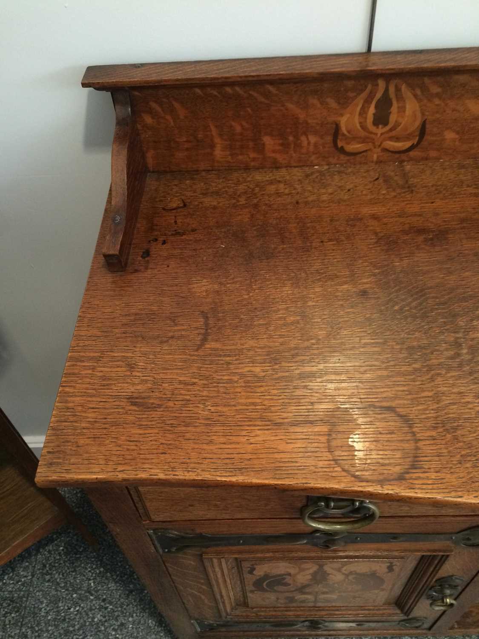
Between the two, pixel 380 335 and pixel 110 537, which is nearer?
pixel 380 335

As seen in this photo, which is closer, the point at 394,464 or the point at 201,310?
the point at 394,464

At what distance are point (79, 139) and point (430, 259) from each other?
54 centimetres

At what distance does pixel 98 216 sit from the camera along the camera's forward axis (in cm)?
86

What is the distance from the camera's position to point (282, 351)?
0.53 meters

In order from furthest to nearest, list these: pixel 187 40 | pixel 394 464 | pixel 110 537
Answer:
1. pixel 110 537
2. pixel 187 40
3. pixel 394 464

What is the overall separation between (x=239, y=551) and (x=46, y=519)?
564 millimetres

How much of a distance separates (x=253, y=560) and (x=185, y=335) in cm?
37

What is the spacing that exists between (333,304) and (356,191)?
0.20 meters

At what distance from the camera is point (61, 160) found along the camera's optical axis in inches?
30.3

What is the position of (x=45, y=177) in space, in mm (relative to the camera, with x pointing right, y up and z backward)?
(-314, 230, -792)

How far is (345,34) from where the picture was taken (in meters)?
0.62

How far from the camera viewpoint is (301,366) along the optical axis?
0.51 metres

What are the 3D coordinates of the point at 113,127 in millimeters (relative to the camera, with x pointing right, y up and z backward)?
(-187, 285, -728)

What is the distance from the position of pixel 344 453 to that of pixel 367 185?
39 cm

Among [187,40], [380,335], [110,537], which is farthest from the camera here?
[110,537]

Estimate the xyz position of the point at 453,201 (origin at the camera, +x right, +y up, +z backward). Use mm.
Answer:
(282, 156, -644)

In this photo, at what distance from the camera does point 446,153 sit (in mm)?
686

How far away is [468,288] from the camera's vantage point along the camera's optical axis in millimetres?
562

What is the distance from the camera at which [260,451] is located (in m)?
0.46

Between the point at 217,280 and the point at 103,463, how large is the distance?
25cm

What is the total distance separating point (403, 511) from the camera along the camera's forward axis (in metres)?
0.55
